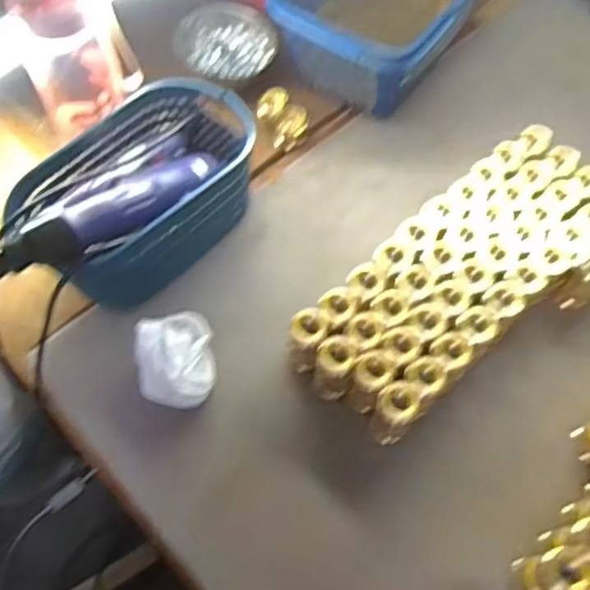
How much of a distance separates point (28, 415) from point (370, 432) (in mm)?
363

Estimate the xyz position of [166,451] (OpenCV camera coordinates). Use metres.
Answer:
(-0.107, 0.131, 0.525)

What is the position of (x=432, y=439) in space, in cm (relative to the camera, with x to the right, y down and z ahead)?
(12.0, 12.6, 54.8)

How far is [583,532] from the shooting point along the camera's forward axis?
432 millimetres

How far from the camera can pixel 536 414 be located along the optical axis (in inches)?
21.75

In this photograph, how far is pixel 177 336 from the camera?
21.01 inches

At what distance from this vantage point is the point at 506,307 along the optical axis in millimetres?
533

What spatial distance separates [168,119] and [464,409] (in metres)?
0.400

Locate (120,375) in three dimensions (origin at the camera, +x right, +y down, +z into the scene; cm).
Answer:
(-15.4, 7.1, 55.4)

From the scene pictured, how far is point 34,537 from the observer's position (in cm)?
100.7

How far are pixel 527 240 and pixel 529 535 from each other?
252 millimetres

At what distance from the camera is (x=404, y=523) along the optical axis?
0.514 m

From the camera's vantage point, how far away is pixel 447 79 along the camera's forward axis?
745 millimetres

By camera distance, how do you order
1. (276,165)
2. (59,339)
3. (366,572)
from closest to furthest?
(366,572)
(59,339)
(276,165)

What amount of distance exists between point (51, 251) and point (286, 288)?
20.9 centimetres

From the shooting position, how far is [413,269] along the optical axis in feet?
1.811

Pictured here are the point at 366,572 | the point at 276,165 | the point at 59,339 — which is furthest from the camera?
the point at 276,165

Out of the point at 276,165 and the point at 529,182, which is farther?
the point at 276,165

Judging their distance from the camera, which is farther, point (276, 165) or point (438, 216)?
point (276, 165)

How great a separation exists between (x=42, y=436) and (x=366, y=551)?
43.5 centimetres

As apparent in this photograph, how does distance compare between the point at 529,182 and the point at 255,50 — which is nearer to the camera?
the point at 529,182

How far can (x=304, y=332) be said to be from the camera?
20.76 inches

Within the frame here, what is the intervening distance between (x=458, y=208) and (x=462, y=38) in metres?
0.326
